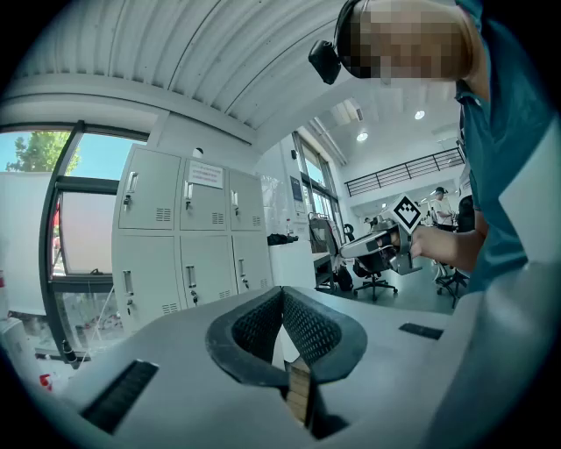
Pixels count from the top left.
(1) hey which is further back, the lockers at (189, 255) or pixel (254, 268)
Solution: Pixel (254, 268) is further.
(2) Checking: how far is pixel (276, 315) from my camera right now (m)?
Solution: Roughly 0.096 metres from the viewpoint.
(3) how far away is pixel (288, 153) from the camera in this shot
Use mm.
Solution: It's roughly 2573 millimetres from the lens.
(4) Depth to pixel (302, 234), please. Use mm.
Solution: Maybe 2267 millimetres.
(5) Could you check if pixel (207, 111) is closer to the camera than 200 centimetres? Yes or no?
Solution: yes
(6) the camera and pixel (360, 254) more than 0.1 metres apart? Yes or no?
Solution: yes
